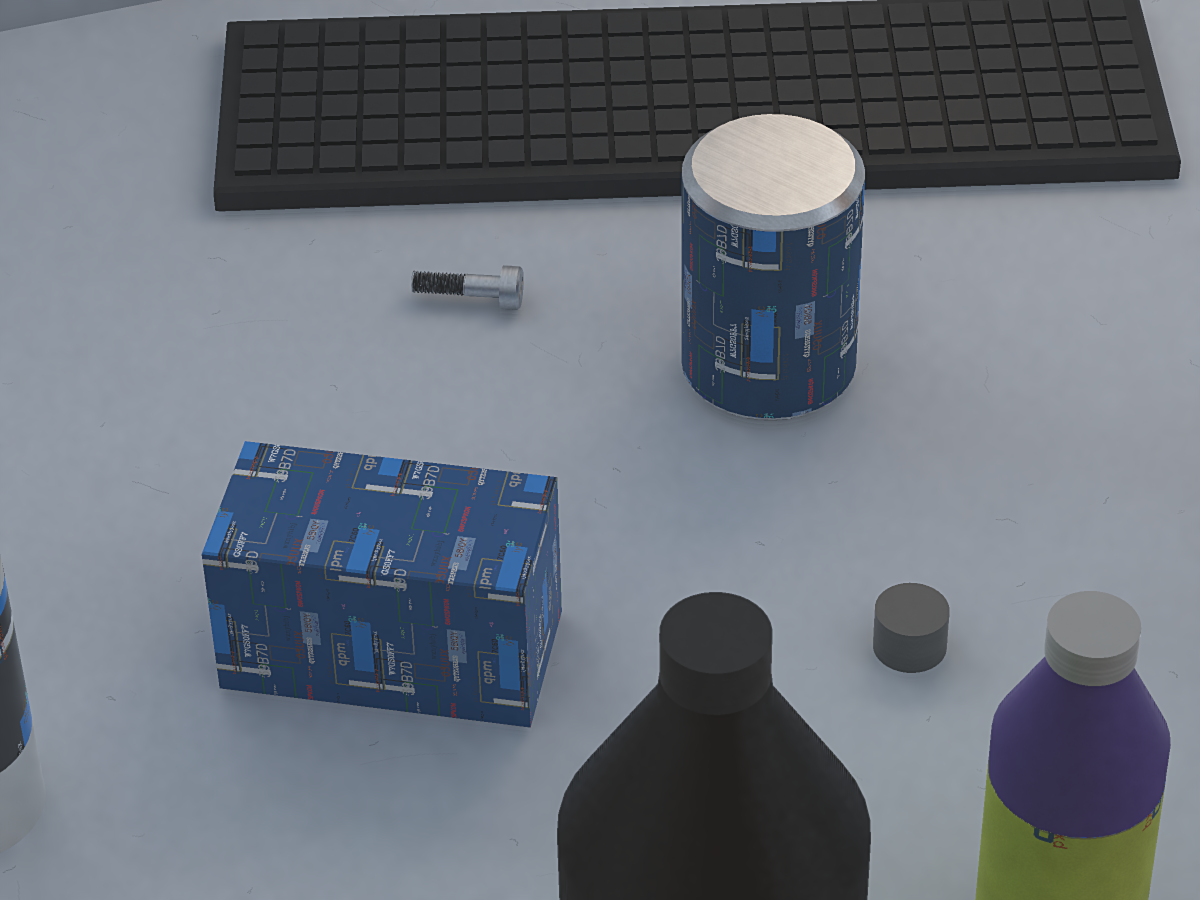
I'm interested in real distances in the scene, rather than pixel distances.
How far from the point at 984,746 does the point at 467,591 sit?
206 mm

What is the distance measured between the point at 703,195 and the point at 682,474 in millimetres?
119

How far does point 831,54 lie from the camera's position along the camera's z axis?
1.57 meters

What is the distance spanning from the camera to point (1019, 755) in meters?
1.11

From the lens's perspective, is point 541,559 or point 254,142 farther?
point 254,142

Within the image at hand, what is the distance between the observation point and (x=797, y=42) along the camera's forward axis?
1.58 meters

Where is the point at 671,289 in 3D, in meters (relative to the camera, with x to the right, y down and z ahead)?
(0.031, -0.070, 1.480)

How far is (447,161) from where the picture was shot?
1.52 metres

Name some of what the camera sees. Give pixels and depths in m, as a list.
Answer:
- can [771,266]: 1.354 m
- cylinder [911,627]: 1.299 m

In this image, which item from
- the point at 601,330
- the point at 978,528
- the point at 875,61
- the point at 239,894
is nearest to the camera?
the point at 239,894

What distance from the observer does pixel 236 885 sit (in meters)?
1.24

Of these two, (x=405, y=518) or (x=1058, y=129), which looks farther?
(x=1058, y=129)

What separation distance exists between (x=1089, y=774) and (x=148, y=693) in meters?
0.39

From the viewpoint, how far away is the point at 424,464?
129.1 cm

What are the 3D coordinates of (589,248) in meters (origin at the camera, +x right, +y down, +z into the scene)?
(-0.005, -0.089, 1.501)

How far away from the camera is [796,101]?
1550mm

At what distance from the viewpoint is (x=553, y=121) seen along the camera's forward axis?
154.1cm

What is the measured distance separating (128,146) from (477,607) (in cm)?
40.6
